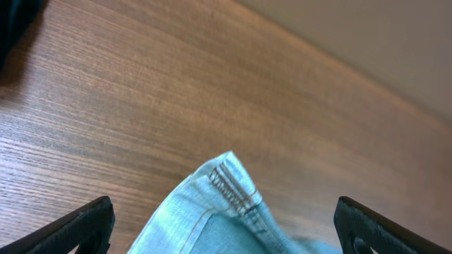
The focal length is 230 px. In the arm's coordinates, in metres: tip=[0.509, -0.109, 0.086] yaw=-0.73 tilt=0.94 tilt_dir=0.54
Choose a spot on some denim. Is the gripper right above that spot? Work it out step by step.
Denim: at (212, 218)
Spot straight below the gripper: (177, 217)
Gap right in the picture ≈ 0.029 m
Gap up in the picture ≈ 0.001 m
Picture right, in the arm's axes = (cos(yaw), sin(yaw)) = (cos(-0.73), sin(-0.73)) = (0.745, -0.667)
Picture up, in the arm's axes = (-sin(yaw), cos(yaw)) = (0.667, 0.745)
Move = gap right · picture right + gap up · picture up = 0.029 · (0.745, -0.667) + 0.001 · (0.667, 0.745) = (0.022, -0.019) m
Goal = tip + move = (0.509, -0.109) + (0.022, -0.019) = (0.531, -0.128) m
Distance to move = √(0.022² + (-0.019)²) = 0.029 m
Lined up (within 0.02 m)? 0.029 ≥ 0.02, so no
